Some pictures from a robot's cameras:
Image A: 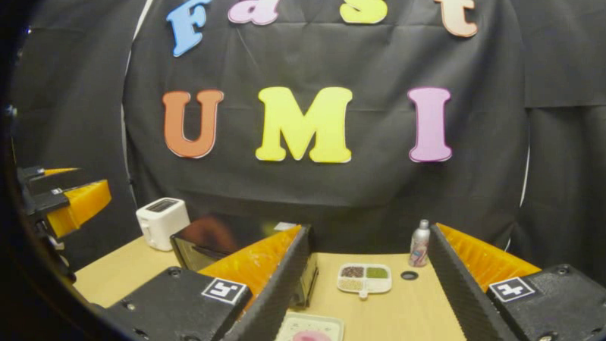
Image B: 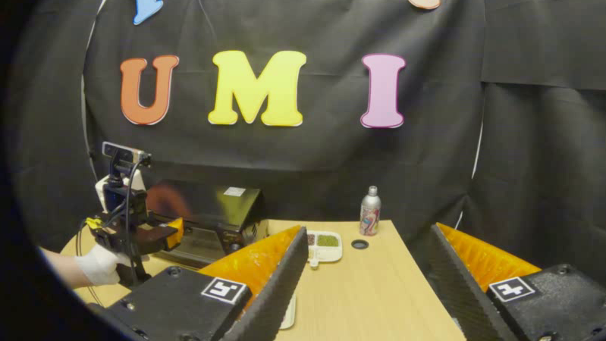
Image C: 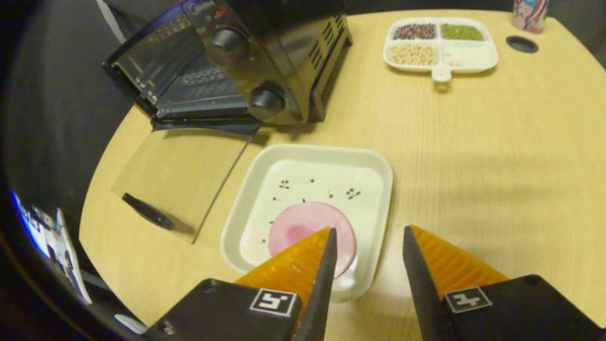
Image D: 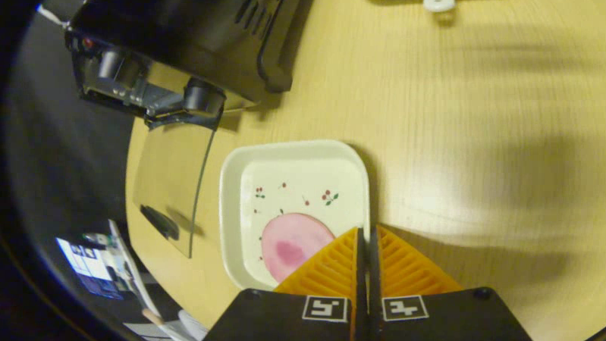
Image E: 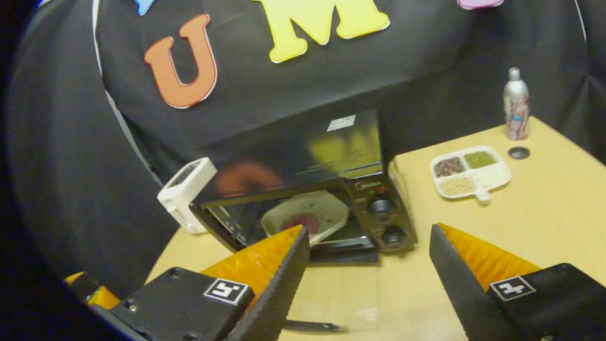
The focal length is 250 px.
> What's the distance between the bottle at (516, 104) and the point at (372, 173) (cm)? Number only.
42.4
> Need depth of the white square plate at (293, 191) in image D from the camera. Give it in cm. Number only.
18.8
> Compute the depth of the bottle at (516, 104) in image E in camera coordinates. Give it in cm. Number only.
35.9
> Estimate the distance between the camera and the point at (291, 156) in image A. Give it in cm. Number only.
88.5
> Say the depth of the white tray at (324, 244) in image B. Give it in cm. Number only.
71.2
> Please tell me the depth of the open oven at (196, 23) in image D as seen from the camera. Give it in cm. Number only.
12.2
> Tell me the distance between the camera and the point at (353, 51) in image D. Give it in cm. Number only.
16.7
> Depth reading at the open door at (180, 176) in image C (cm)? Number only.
34.3
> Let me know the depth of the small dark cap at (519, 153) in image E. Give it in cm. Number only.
38.1
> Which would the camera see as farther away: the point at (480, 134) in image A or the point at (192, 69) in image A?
point at (192, 69) in image A
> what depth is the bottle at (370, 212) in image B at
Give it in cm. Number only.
72.2
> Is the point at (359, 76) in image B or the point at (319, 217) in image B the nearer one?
point at (359, 76) in image B
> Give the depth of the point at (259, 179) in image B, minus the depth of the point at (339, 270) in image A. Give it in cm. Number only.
19.2
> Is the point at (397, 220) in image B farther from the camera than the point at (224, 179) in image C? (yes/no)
Yes.
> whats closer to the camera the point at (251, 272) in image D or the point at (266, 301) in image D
point at (266, 301) in image D
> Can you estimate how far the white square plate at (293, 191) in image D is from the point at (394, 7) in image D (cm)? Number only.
19.0
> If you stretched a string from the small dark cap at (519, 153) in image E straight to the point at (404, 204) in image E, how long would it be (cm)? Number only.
36.4
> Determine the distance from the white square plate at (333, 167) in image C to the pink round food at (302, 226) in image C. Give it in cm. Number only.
7.1
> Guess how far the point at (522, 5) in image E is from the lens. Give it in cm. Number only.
30.5
